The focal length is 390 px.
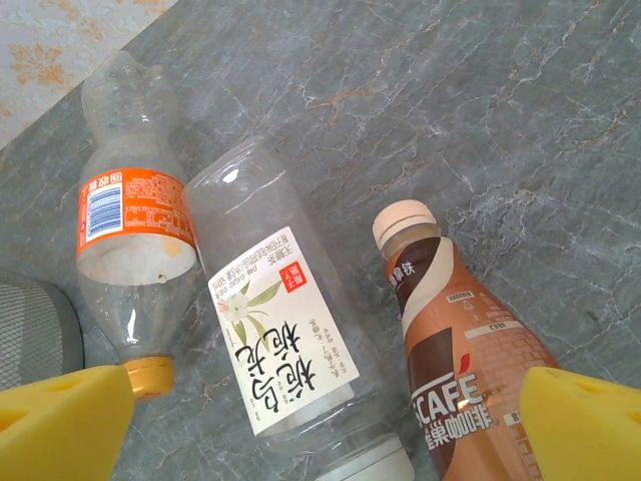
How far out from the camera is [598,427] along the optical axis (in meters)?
0.07

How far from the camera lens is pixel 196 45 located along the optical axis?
378 mm

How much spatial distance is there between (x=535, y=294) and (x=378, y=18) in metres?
0.23

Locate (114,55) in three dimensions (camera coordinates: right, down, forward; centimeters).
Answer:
(-16.3, -14.1, 30.0)

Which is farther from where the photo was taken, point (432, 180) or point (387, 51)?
point (387, 51)

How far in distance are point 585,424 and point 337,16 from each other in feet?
1.06

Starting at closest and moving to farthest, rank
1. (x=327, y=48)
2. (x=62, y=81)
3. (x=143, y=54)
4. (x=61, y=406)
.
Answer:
(x=61, y=406)
(x=327, y=48)
(x=143, y=54)
(x=62, y=81)

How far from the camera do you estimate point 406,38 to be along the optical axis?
0.905ft

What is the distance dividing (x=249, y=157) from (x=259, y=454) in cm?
16.7

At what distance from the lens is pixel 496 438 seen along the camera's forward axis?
0.412 ft

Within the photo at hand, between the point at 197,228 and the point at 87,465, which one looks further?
the point at 197,228

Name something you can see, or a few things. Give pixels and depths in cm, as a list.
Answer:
- brown coffee bottle [461, 321]: 15.1 cm
- white-label bottle [281, 332]: 17.8 cm
- orange-label bottle [135, 225]: 22.9 cm

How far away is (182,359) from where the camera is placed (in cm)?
25.6

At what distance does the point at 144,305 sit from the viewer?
0.23 m

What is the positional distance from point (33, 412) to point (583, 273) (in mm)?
208

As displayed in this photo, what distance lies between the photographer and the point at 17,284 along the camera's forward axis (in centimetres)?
27.3

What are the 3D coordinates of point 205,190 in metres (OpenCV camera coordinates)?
(-0.070, -0.027, 0.229)

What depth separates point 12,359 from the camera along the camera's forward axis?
0.768ft
